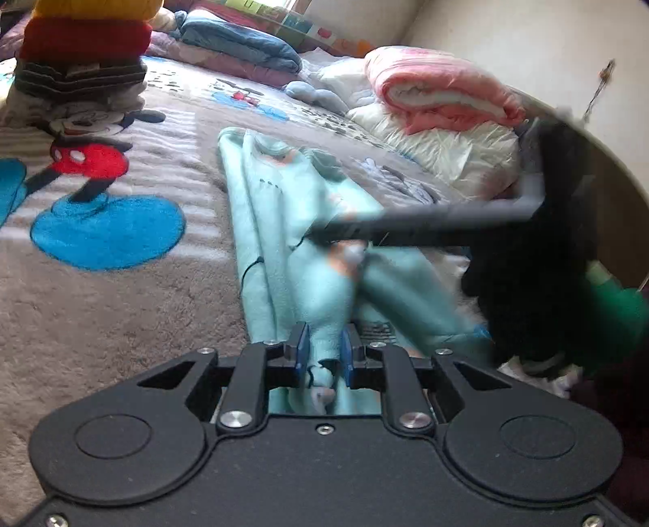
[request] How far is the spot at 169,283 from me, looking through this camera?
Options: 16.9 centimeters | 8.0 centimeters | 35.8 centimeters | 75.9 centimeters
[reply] 16.9 centimeters
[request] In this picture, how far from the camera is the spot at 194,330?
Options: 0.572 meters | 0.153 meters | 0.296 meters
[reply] 0.153 meters
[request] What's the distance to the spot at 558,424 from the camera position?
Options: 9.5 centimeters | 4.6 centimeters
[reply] 4.6 centimeters
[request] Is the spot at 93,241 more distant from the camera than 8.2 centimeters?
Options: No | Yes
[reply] Yes
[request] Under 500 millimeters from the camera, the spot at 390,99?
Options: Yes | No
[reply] No
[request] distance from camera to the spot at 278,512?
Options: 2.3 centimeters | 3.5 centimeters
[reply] 3.5 centimeters
